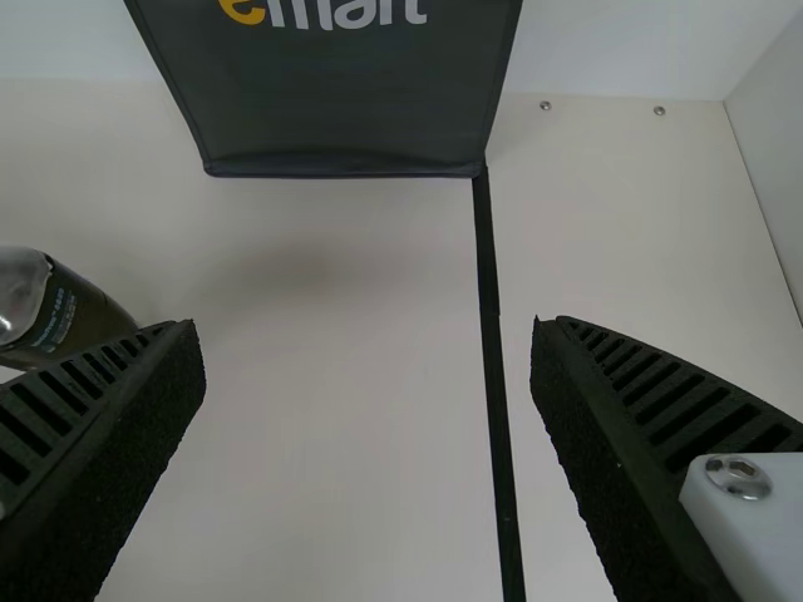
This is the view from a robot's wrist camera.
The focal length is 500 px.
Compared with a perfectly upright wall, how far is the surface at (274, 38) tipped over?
5°
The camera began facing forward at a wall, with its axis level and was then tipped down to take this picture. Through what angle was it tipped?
65°
